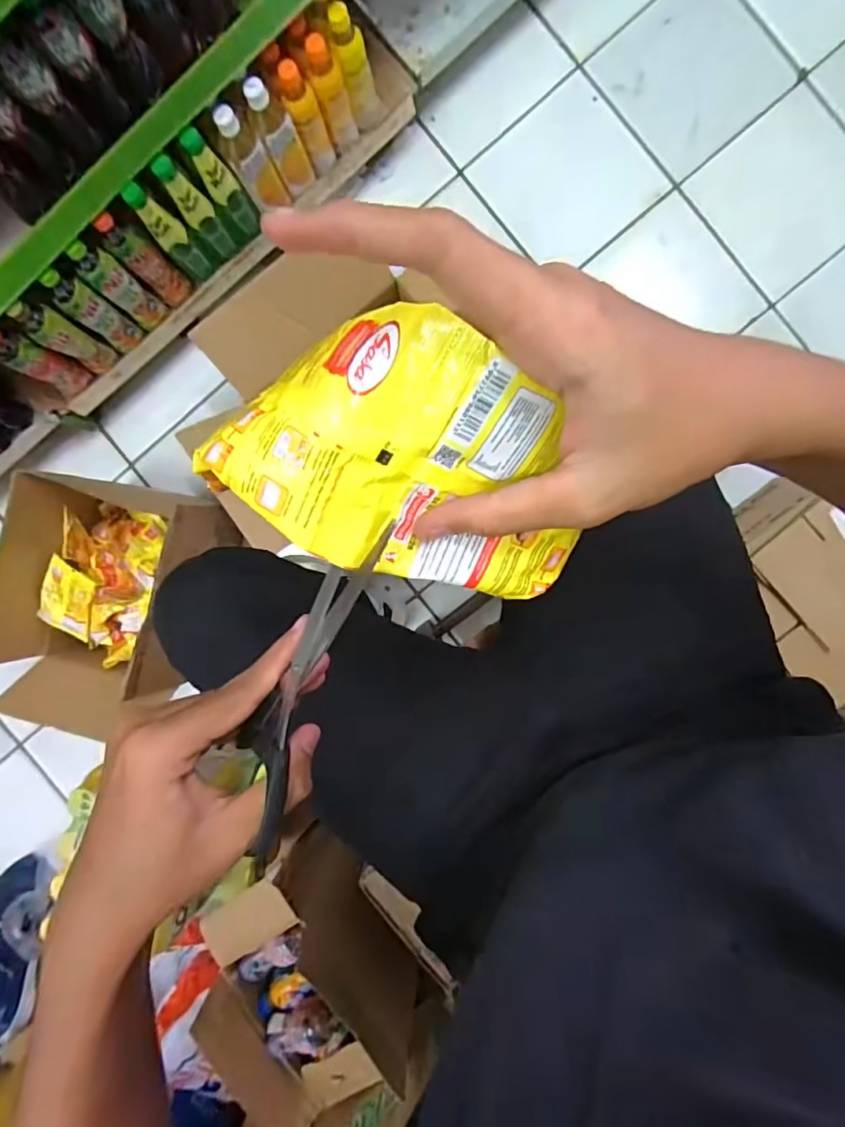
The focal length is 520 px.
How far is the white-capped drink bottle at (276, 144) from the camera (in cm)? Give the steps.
Endpoints: (251, 75), (306, 190)
Actual span ≈ 21.2 cm
Span in pixels = sqrt((306 - 251)^2 + (190 - 75)^2) = 127 px
Depth = focal length * actual span / span in pixels = 520 * 21.2 / 127 = 86.8 cm
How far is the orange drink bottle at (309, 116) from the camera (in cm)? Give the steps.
Endpoints: (280, 60), (331, 168)
Actual span ≈ 20.1 cm
Span in pixels = sqrt((331 - 280)^2 + (168 - 60)^2) = 119 px
Depth = focal length * actual span / span in pixels = 520 * 20.1 / 119 = 87.8 cm
